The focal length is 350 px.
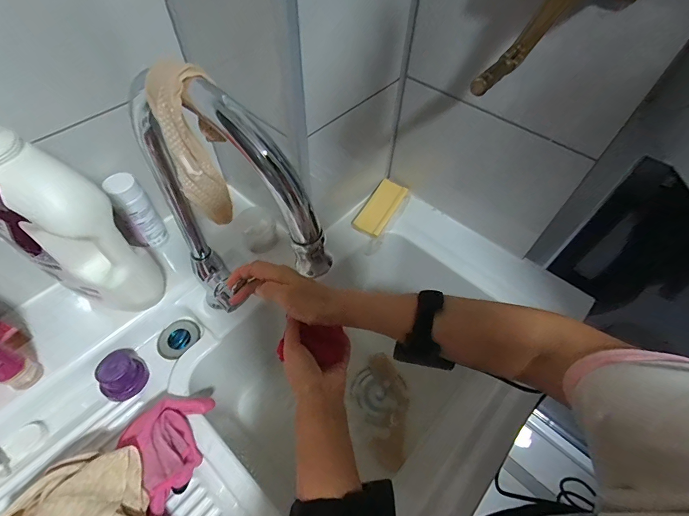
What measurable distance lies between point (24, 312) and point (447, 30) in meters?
0.760

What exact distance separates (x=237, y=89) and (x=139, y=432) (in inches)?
18.26

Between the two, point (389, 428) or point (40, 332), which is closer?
point (40, 332)

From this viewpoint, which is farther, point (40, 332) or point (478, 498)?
point (40, 332)

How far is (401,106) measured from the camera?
0.576 metres

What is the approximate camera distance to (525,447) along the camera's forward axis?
1.112m

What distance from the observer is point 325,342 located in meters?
0.452

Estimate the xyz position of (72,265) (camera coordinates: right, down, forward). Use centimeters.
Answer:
(-33.0, 0.9, 42.8)

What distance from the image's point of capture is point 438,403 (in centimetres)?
67.6

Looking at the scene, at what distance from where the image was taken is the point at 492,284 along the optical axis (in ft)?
1.959

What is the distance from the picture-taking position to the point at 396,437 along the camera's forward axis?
645mm

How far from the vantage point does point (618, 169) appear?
567 millimetres

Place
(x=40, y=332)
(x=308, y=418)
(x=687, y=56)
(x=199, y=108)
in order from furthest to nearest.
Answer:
(x=40, y=332), (x=687, y=56), (x=308, y=418), (x=199, y=108)

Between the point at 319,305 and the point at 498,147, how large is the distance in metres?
0.373

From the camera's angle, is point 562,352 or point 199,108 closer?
point 199,108

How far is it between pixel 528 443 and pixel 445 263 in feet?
2.800

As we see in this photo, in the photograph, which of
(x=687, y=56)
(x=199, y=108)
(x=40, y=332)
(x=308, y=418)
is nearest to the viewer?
(x=199, y=108)

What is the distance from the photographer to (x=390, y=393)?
0.691 metres

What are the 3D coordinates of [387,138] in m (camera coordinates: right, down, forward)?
(0.077, -0.216, 0.638)

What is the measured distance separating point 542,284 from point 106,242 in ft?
2.066

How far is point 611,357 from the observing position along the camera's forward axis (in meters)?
0.263

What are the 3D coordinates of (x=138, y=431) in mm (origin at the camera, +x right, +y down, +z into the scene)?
(-250, 210, 428)

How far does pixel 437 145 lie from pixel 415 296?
0.328 m
